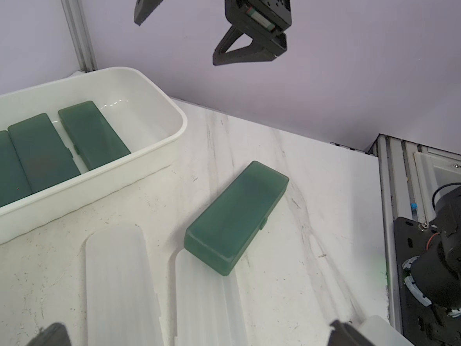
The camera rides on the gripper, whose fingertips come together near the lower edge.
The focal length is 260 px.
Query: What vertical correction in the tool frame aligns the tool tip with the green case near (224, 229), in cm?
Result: 10.5 down
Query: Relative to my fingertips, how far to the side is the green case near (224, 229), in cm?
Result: 2.6 right
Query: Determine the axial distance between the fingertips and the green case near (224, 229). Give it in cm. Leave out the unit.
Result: 21.5
